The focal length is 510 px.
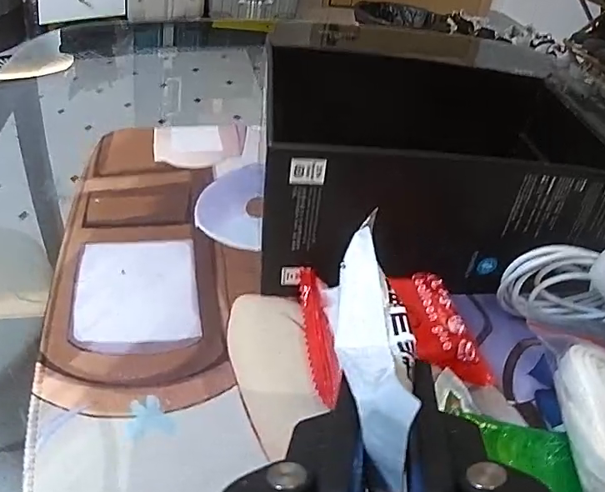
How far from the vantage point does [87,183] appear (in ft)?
0.91

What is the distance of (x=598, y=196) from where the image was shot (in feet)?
0.66

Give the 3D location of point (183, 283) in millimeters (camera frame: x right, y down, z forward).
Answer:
(-53, 17, 225)

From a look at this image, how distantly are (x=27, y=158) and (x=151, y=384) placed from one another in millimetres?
203

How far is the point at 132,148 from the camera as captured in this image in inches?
12.25

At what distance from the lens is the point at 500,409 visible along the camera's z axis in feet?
0.60

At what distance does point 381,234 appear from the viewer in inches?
7.77

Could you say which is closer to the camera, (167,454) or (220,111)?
(167,454)

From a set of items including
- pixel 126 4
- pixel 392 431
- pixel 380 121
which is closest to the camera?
pixel 392 431

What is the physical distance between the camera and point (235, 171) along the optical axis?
0.30 metres

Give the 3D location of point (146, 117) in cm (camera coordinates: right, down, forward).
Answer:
(-11.4, -9.0, 34.7)

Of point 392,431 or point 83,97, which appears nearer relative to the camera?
point 392,431

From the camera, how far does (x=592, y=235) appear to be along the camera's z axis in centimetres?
21.7

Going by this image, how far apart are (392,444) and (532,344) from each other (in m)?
0.15

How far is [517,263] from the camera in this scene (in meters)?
0.20

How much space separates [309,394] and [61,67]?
40.1 cm

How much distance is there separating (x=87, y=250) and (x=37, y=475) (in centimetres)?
11.6
